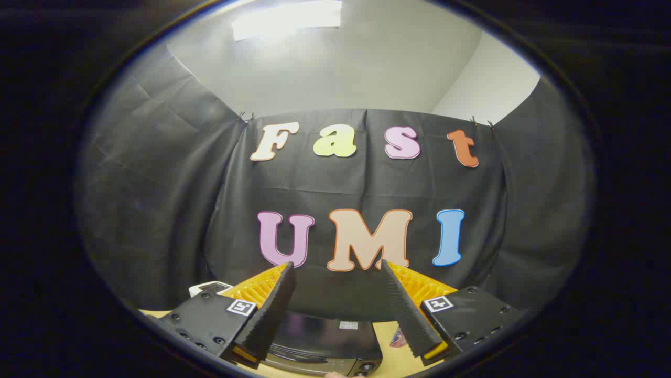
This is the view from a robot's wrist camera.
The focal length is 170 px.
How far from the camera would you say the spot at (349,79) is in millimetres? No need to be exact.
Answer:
1657
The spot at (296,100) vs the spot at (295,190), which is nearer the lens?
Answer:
spot at (295,190)
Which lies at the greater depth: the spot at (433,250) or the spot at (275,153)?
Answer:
spot at (275,153)
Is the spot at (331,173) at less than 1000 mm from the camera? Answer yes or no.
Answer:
Yes
